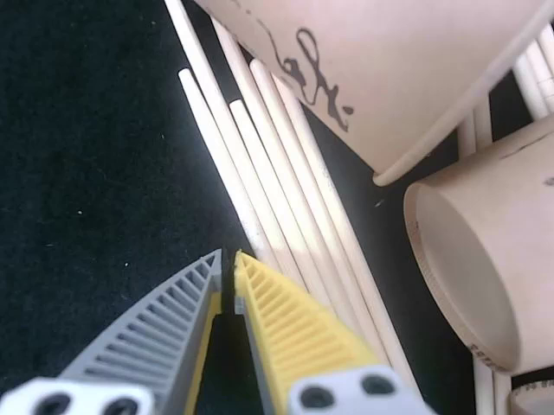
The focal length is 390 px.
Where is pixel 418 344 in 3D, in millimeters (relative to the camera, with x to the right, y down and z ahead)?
(52, 49, 135)

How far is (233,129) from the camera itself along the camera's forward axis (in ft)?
0.432

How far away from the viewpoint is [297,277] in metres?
0.133

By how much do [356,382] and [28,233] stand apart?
11.4 centimetres

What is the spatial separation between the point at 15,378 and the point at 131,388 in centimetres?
8.5

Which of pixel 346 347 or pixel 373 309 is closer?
pixel 346 347

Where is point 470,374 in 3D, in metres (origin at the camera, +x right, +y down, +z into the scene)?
(0.069, 0.059, 0.134)

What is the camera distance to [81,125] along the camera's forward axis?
13.3cm

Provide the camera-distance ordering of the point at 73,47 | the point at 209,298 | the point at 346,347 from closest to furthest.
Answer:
the point at 346,347, the point at 209,298, the point at 73,47

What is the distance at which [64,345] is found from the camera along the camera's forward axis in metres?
0.130

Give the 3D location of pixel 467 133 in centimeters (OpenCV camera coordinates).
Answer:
(6.9, -2.4, 13.7)

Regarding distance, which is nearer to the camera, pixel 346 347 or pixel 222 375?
pixel 346 347

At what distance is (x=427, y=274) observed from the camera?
0.130 metres

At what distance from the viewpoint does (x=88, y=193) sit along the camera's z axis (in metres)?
0.132

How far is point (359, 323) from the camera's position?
0.133 metres

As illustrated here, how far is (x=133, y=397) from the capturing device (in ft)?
0.228

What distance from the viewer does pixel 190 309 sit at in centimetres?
10.2

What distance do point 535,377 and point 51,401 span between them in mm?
148

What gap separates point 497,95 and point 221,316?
0.402ft

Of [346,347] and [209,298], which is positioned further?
[209,298]

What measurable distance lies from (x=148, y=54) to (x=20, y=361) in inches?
4.35

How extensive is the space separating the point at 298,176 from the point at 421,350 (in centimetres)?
7.3

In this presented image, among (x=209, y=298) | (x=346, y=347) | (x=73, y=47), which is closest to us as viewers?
(x=346, y=347)
